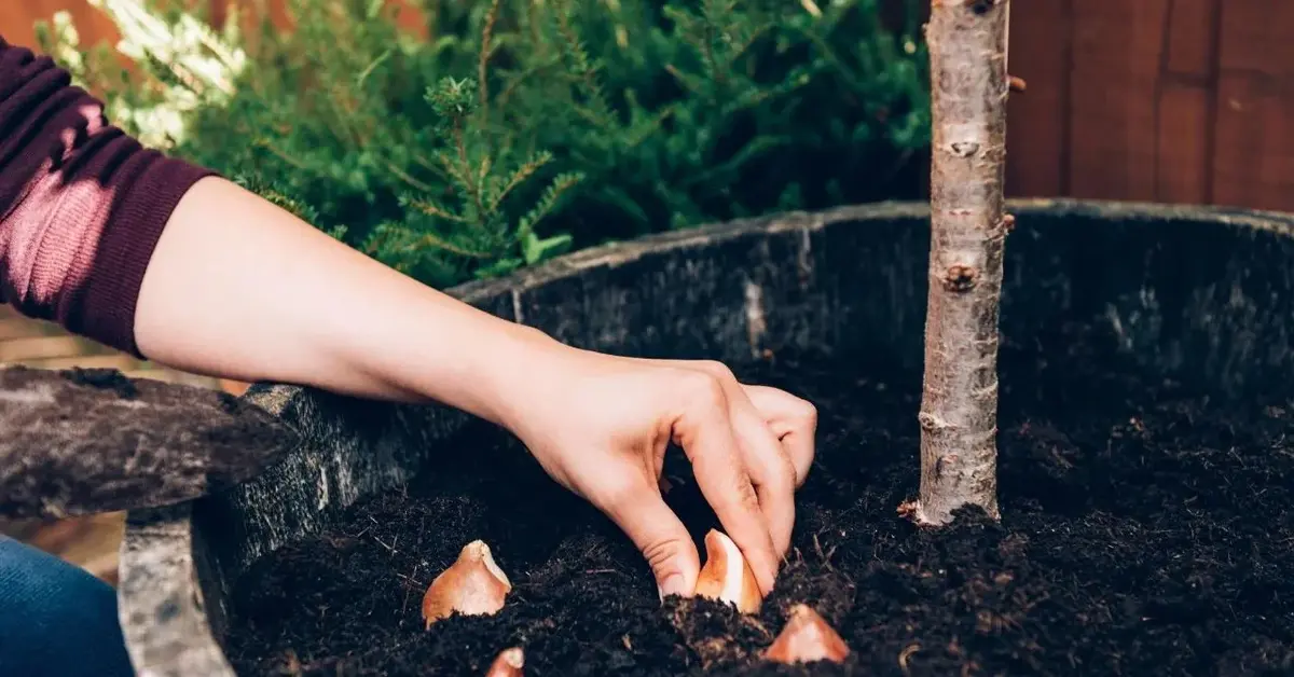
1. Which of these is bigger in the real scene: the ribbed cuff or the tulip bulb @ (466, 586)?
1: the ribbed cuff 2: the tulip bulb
1
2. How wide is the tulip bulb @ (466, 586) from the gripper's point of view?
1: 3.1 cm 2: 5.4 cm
1
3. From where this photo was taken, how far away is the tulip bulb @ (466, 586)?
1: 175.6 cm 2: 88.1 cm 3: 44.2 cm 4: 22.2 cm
2
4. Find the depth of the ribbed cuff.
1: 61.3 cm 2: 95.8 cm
2
